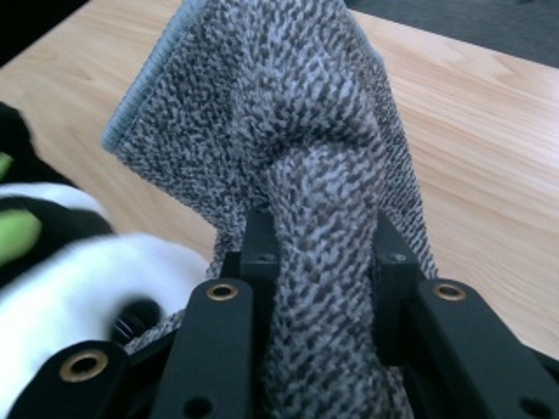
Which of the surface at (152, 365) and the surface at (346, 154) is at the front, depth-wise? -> The surface at (152, 365)
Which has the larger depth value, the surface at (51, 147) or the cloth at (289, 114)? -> The surface at (51, 147)
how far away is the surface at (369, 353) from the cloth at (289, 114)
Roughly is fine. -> 0.05 meters
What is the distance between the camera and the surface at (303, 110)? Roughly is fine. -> 0.08 meters
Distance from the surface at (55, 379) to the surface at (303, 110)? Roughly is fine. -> 0.07 meters
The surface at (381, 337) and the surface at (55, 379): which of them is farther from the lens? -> The surface at (381, 337)
